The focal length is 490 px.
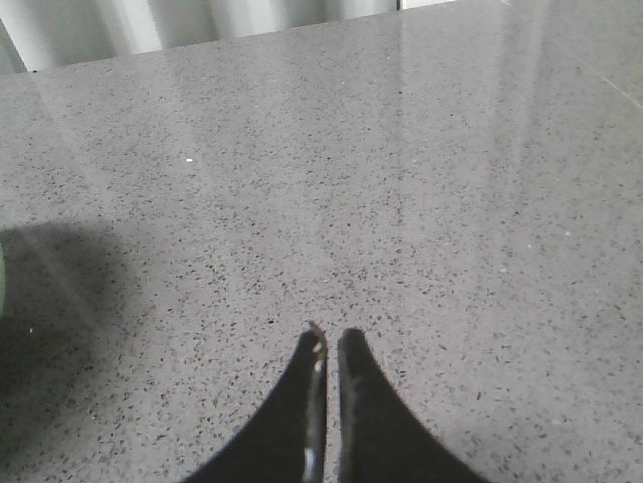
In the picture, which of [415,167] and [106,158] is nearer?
[415,167]

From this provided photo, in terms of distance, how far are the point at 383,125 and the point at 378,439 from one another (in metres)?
0.354

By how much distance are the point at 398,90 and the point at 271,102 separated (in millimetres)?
116

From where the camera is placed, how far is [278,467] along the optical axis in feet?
0.213

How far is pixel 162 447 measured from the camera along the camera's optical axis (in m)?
0.220

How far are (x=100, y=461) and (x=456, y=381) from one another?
0.163 m

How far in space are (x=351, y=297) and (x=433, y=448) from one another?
0.204 metres

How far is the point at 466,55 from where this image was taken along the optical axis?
0.482 m

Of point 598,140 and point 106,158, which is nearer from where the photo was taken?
point 598,140

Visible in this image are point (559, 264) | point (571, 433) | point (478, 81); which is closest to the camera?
point (571, 433)

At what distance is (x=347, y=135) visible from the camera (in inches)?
15.67

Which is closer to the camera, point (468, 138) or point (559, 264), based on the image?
point (559, 264)

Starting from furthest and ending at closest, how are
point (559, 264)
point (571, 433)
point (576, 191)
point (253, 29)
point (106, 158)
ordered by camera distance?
1. point (253, 29)
2. point (106, 158)
3. point (576, 191)
4. point (559, 264)
5. point (571, 433)

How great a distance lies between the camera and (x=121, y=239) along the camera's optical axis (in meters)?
0.330

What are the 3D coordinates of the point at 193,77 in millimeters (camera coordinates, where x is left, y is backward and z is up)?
(137, -513, 158)

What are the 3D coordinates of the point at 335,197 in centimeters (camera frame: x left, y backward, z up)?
(-0.7, -33.9, 2.3)

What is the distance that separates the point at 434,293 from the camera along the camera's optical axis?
26.7 centimetres

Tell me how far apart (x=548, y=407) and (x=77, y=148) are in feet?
1.325

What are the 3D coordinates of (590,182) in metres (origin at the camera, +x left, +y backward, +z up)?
(-0.172, -0.322, 0.031)

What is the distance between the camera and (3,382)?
0.255 meters

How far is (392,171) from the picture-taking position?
35.4 cm

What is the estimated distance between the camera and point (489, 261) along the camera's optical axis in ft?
0.920

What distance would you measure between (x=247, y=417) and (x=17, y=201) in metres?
0.270
